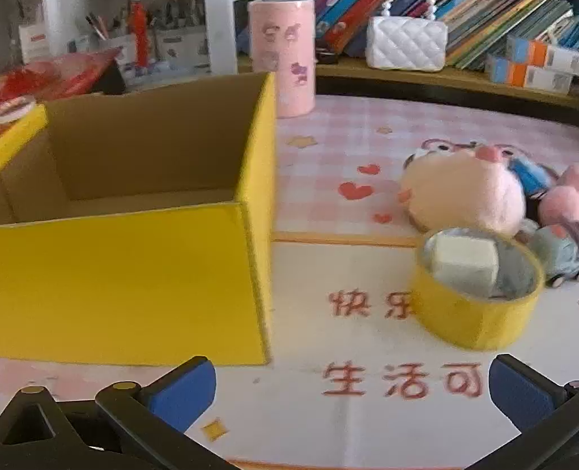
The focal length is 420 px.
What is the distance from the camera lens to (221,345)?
24.3cm

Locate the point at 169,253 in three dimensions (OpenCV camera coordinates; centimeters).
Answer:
(-5.9, 0.8, 20.0)

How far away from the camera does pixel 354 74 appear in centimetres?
63.1

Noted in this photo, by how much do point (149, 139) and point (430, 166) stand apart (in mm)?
262

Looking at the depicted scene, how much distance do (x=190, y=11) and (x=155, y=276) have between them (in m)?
0.760

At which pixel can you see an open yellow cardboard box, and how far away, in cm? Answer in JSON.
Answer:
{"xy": [86, 274], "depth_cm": 21.3}

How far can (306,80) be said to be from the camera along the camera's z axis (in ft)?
1.786

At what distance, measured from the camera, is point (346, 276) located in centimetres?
31.4

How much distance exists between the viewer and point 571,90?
571 millimetres

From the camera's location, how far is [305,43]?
51.3 cm

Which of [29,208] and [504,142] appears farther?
[504,142]

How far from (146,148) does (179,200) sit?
0.063 meters

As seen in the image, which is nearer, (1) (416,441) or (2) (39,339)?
(1) (416,441)

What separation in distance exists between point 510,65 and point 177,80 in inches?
23.49

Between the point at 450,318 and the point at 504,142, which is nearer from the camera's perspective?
the point at 450,318

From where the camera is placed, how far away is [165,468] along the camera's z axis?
2.57 inches

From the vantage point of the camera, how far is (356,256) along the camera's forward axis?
33.1cm

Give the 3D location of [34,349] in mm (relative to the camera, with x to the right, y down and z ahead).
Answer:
(-181, 75, 249)
